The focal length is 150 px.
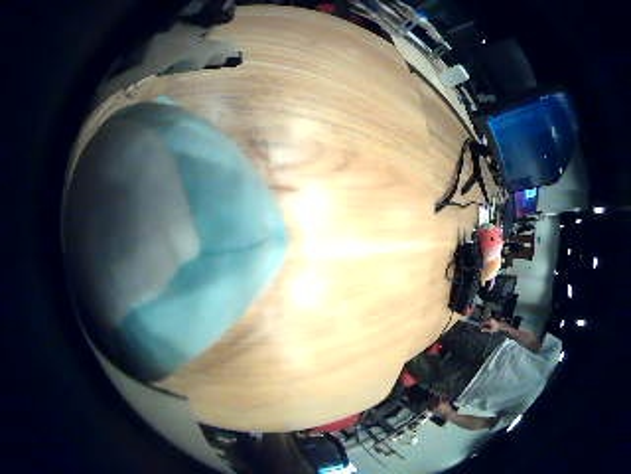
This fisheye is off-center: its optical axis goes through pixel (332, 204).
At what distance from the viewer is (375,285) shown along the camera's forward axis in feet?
0.42

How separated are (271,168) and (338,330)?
0.14 m

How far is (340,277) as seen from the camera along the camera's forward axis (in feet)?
0.37

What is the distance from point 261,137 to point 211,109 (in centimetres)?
4.8

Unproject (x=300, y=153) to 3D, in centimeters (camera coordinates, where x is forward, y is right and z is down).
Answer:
(10.1, -2.0, -4.7)

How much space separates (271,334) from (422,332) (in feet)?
1.15

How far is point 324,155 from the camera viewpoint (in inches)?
4.24

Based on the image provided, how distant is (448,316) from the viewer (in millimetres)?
305

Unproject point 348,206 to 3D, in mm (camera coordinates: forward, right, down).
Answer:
(116, 15, -9)

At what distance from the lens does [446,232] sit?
260mm

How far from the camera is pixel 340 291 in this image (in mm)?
113

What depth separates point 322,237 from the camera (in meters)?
0.11

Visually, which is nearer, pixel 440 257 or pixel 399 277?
pixel 399 277

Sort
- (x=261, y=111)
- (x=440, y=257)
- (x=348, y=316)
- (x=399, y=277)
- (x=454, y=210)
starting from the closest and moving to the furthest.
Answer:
(x=261, y=111) → (x=348, y=316) → (x=399, y=277) → (x=440, y=257) → (x=454, y=210)

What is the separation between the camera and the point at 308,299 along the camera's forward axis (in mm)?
102

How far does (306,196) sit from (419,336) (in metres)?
0.38

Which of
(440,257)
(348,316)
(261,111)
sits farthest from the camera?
(440,257)

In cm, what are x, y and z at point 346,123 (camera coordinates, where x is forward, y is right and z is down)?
(11.6, 1.5, -8.4)

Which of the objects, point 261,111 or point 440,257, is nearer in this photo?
point 261,111

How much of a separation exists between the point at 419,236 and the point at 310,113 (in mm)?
165

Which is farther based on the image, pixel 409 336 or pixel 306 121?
pixel 409 336

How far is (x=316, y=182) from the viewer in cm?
10.5

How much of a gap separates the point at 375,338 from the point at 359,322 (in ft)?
0.14
